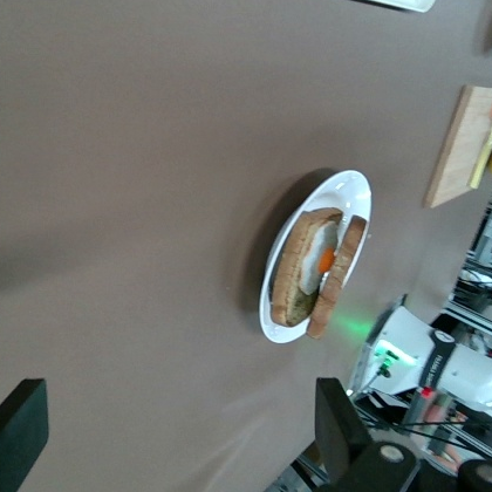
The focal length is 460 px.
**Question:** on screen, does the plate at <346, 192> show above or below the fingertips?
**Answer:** In the picture, the plate at <346, 192> is above the fingertips.

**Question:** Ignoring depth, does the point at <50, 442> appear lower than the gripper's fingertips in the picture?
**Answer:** Yes.

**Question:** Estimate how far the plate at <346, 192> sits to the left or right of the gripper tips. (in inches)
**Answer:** I need to move sideways to line up with the plate at <346, 192>, and the move is 6.7 in right.

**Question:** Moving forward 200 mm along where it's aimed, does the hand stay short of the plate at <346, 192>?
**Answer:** Yes

